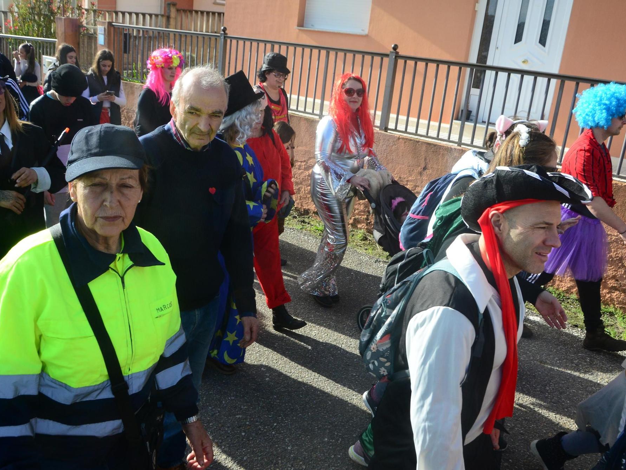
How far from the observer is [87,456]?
71.7 inches

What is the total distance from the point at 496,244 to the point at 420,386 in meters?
0.57

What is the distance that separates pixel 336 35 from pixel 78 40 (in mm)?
6917

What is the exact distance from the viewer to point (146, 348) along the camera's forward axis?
1.88 metres

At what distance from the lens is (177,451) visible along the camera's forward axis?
228 cm

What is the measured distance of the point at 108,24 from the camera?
11142 mm

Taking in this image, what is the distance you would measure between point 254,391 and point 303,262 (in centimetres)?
256

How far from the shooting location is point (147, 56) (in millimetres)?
10667

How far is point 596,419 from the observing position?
2959 millimetres

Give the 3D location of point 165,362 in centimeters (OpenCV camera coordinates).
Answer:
(-53, 46, 204)

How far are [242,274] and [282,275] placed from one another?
2461mm

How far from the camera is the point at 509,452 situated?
345cm

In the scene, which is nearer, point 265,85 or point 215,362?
point 215,362

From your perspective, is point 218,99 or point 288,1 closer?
point 218,99

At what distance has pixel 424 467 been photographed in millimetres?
1826

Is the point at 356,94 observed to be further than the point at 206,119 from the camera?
Yes

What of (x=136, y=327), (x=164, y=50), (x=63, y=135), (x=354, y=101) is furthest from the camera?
(x=164, y=50)

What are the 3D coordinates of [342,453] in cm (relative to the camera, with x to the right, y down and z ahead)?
(17, 126, 331)

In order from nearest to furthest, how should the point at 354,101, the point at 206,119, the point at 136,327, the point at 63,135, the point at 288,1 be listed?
the point at 136,327, the point at 206,119, the point at 63,135, the point at 354,101, the point at 288,1

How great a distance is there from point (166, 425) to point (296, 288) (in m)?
3.29

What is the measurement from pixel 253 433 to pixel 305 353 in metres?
1.06

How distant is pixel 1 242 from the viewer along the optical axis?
3.49 m

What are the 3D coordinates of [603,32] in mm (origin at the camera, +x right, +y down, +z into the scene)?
(4038, -2809, 7963)
